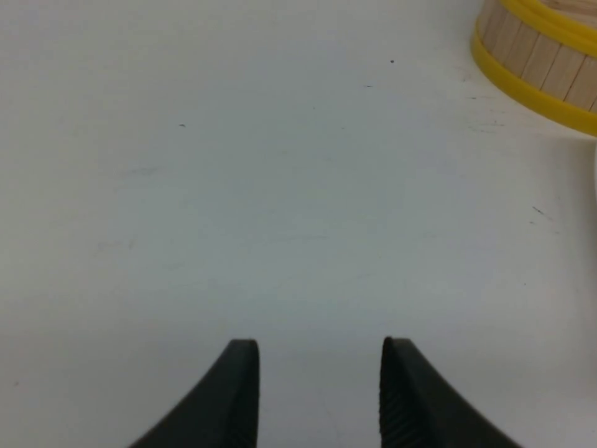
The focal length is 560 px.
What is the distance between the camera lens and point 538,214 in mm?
327

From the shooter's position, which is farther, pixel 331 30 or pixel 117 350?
pixel 331 30

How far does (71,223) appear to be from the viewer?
0.283m

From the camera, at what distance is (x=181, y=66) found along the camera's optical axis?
39.8 centimetres

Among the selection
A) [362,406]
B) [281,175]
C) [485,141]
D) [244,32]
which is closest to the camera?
[362,406]

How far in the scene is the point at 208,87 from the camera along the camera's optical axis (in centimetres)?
38.4

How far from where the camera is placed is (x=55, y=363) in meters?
0.229

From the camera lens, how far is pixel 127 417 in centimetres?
21.6

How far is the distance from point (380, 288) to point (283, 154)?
0.112 metres

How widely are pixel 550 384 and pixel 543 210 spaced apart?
0.119 m

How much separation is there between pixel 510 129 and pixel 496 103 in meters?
0.032

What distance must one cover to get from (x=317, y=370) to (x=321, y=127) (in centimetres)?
17.8

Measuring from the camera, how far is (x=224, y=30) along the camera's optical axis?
0.443 m

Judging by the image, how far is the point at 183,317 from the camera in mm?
251

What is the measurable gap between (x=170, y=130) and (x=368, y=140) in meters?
0.125

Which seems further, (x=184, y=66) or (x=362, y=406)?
(x=184, y=66)

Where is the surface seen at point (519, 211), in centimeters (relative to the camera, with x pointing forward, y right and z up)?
(32.7, 12.8, 0.7)

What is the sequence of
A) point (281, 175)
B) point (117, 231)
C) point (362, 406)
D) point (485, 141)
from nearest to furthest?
point (362, 406) → point (117, 231) → point (281, 175) → point (485, 141)

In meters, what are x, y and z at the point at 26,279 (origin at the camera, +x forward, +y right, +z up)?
(0.257, -0.124, -0.025)

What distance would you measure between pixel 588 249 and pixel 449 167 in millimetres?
92

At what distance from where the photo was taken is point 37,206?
11.39 inches

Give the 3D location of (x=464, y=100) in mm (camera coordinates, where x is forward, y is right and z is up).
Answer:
(409, 121, 90)
